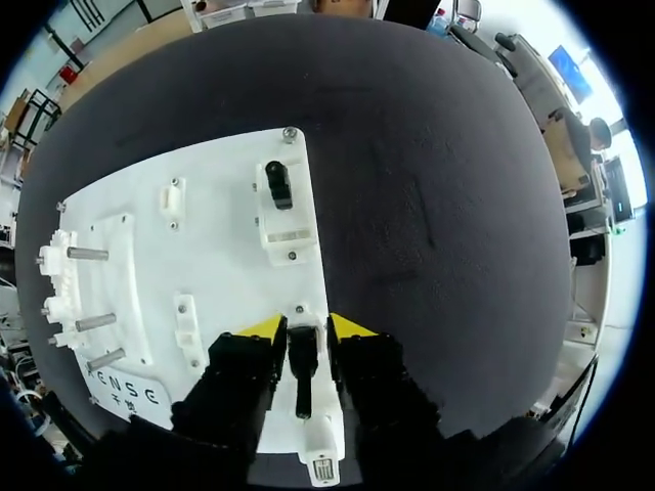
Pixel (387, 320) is 0 millimetres above the table.
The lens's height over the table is 139 millimetres.
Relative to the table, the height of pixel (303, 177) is 28 millimetres.
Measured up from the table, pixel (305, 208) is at 29 millimetres.
